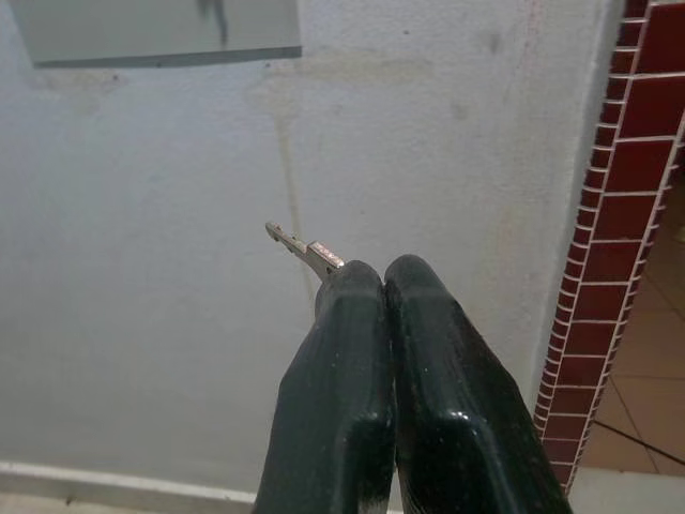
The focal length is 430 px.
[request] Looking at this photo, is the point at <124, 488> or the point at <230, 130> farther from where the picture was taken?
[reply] The point at <124, 488>.
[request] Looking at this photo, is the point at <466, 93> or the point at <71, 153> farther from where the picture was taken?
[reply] The point at <71, 153>.
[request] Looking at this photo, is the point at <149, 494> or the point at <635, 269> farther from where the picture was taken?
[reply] The point at <149, 494>.
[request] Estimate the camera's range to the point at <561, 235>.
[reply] About 45.3cm.
